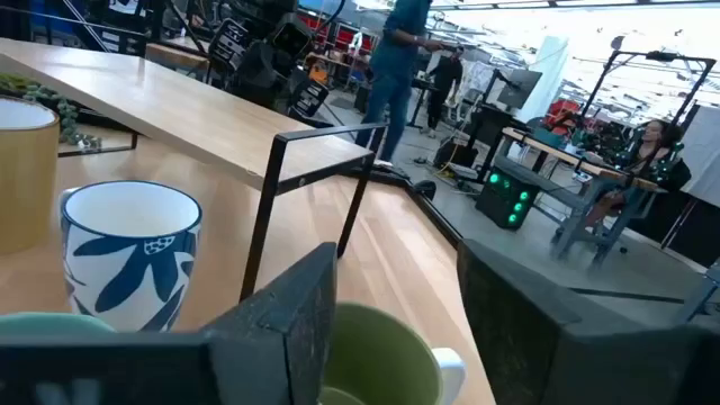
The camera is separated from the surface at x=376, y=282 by 446 millimeters.
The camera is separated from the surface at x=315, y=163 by 311 millimeters.
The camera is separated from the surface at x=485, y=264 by 86 millimeters.
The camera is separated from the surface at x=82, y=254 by 215 millimeters.
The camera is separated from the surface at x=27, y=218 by 315 millimeters.
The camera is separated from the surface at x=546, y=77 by 3843 millimeters.
